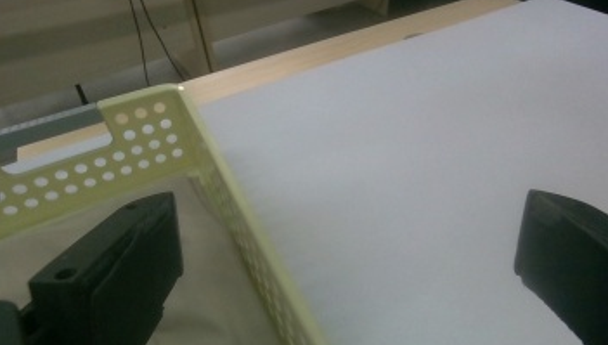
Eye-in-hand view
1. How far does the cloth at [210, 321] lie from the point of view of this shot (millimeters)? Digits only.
212
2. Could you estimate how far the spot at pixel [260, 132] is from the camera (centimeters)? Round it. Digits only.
39
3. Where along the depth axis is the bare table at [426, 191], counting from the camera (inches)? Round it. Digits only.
13
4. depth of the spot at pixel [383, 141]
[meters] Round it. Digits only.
0.37
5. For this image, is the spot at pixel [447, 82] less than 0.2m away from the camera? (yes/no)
no
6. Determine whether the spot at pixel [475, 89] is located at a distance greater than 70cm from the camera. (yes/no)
no
